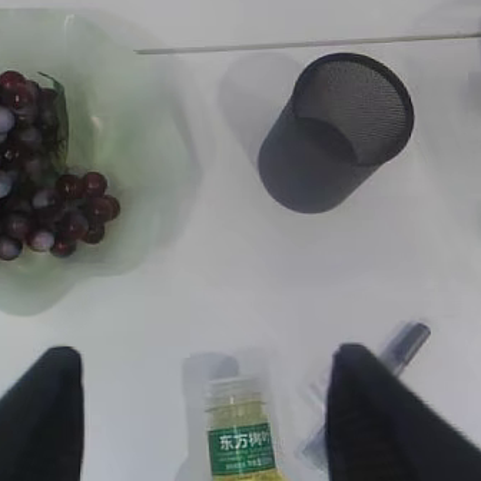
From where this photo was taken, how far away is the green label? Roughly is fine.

It's about 435 mm away.

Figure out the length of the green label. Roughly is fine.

It's about 39 mm long.

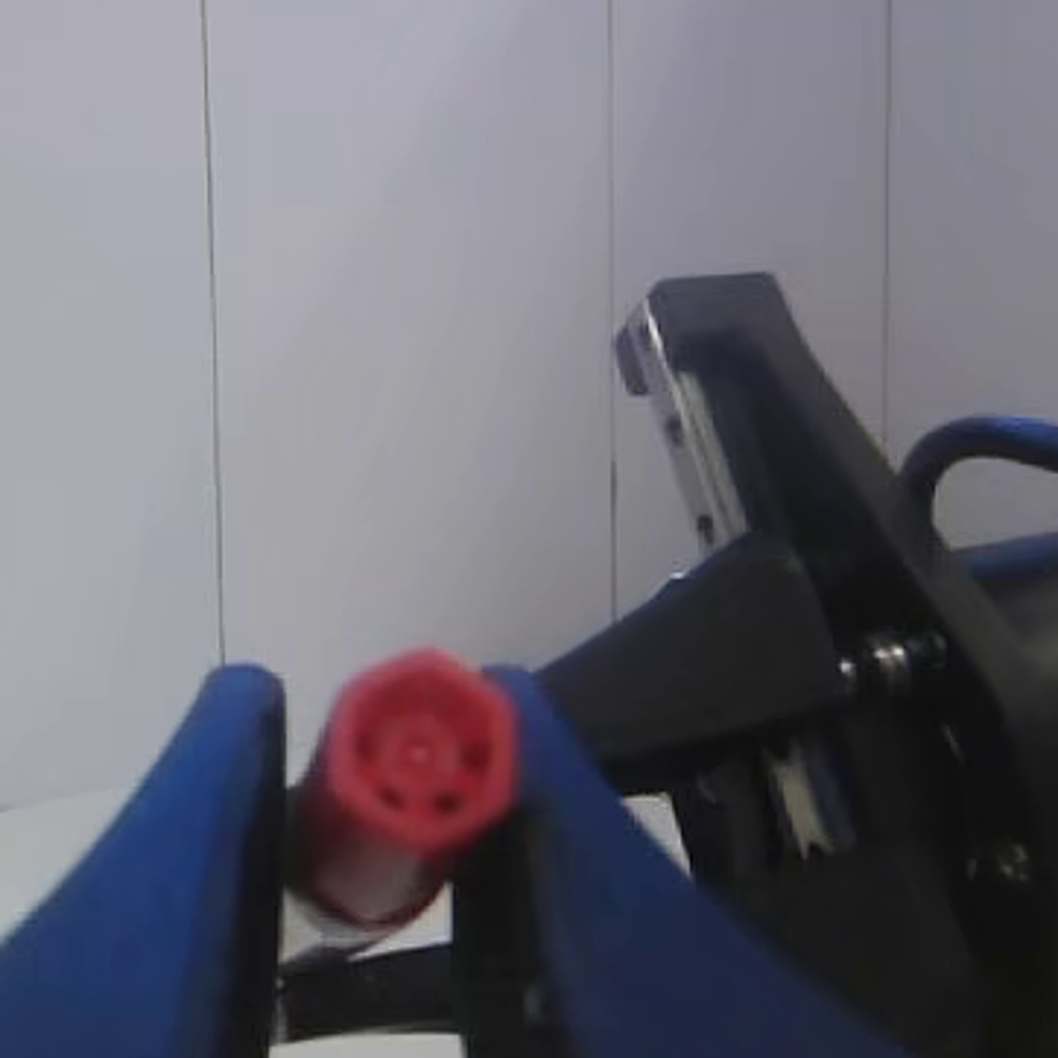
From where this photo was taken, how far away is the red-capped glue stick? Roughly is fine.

It's about 91 mm away.

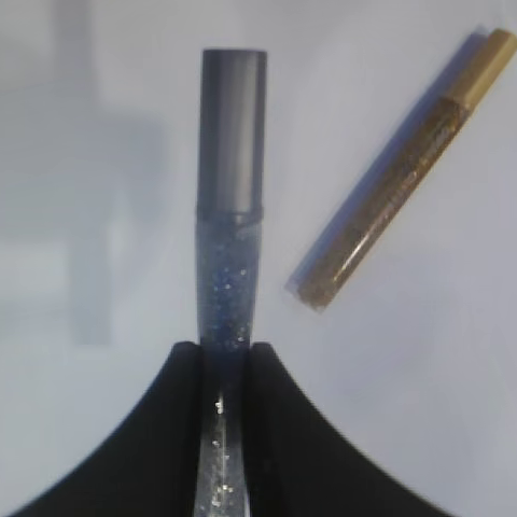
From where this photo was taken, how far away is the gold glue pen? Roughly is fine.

It's about 206 mm away.

